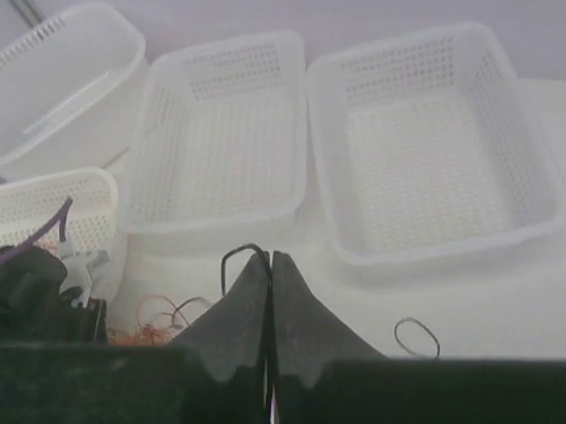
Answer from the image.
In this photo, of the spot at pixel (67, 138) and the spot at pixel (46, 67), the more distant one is the spot at pixel (46, 67).
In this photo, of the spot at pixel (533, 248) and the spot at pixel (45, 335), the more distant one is the spot at pixel (533, 248).
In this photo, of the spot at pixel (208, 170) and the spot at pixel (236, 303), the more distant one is the spot at pixel (208, 170).
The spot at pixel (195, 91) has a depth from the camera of 35.4 inches.
